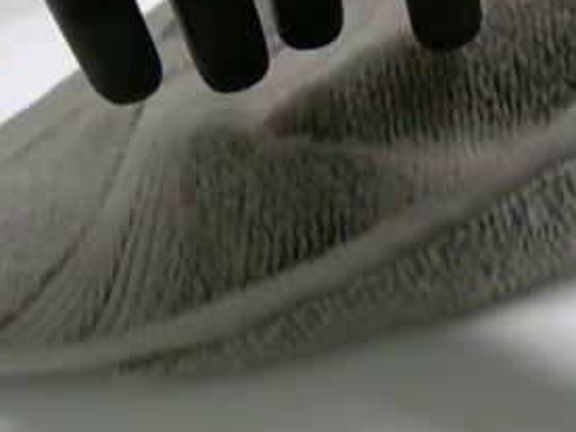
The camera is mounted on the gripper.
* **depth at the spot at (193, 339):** 20.0 centimetres
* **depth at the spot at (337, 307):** 18.8 centimetres
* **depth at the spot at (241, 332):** 19.5 centimetres
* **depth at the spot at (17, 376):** 21.4 centimetres
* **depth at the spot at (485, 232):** 18.0 centimetres
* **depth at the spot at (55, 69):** 38.7 centimetres
